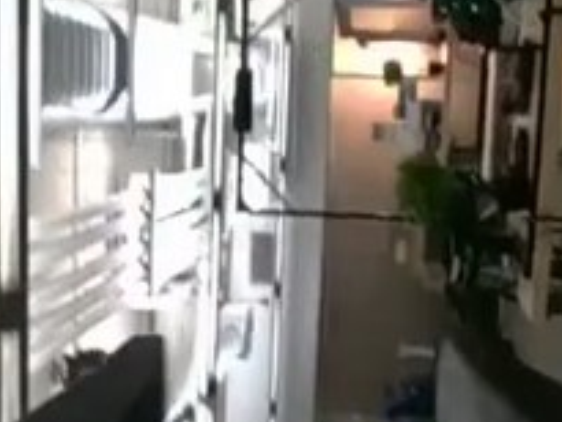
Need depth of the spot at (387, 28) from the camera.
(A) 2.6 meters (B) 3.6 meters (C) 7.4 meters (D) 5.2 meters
D
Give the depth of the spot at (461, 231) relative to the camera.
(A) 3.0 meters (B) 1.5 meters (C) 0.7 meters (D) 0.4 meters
A
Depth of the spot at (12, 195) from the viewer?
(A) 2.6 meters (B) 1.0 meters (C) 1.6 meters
A
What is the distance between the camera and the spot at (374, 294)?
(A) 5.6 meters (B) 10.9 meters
A
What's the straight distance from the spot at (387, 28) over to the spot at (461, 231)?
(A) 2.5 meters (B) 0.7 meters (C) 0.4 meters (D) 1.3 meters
A
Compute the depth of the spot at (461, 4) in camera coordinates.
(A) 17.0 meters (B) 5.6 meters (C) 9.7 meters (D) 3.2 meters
D
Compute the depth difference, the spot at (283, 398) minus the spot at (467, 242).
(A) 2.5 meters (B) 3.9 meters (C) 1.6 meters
A
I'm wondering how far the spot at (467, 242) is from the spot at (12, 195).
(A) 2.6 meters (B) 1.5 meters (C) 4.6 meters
B
